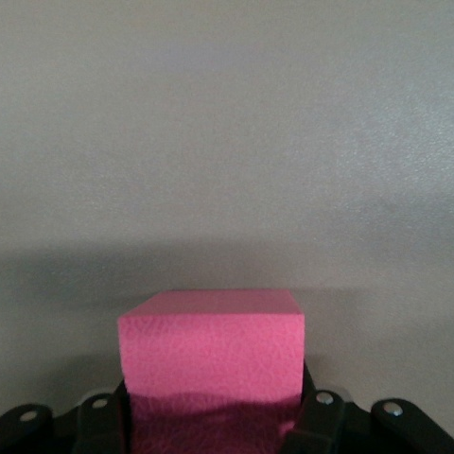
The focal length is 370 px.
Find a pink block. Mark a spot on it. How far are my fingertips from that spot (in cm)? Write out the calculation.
Where the fingertips would meet: at (222, 361), depth ≈ 16.4 cm
Pink block: at (211, 357), depth ≈ 11.6 cm
Forward = object depth - fingertip depth = 11.6 - 16.4 = -4.8 cm
Right of the fingertips ≈ 0.0 cm
Down from the fingertips ≈ -1.9 cm
Distance = √(forward² + right² + down²) = √((-4.8)² + 0.0² + (-1.9)²) = 5.2 cm
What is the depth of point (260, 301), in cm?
14.0
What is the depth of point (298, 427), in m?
0.095
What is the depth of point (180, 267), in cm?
17.2
